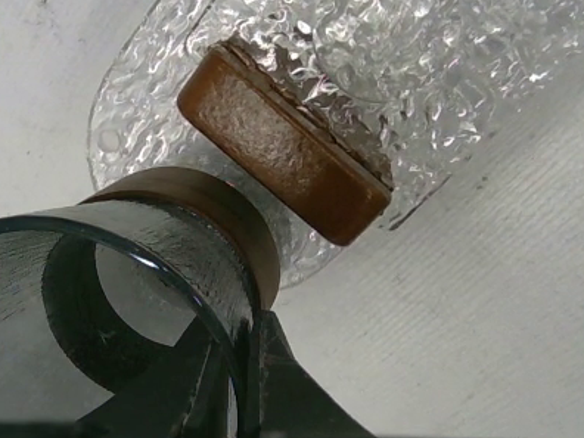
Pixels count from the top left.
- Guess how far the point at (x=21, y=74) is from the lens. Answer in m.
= 0.239
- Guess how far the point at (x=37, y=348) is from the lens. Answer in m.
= 0.162
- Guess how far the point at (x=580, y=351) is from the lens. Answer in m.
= 0.236
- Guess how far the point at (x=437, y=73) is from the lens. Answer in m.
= 0.209
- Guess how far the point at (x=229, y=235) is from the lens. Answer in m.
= 0.150
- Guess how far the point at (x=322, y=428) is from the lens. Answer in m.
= 0.073
